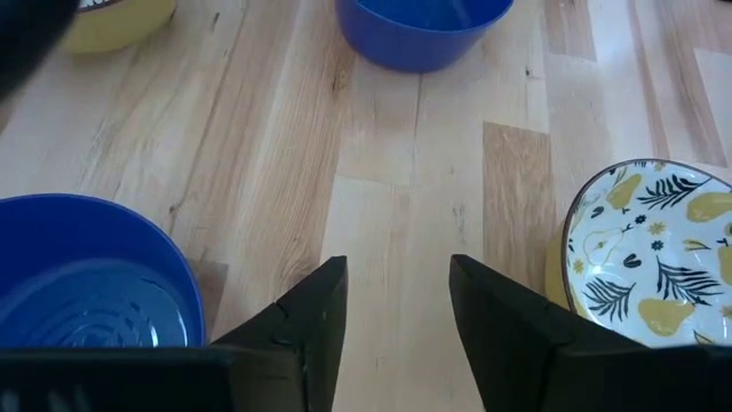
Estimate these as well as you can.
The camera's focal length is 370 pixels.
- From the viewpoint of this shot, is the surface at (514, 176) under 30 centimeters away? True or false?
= True.
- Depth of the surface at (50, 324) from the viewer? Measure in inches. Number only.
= 6.3
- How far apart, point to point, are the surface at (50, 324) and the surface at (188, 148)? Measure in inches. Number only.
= 4.1
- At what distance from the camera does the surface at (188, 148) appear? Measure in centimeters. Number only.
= 20.7
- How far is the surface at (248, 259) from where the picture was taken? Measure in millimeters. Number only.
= 187
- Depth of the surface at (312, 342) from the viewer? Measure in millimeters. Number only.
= 64
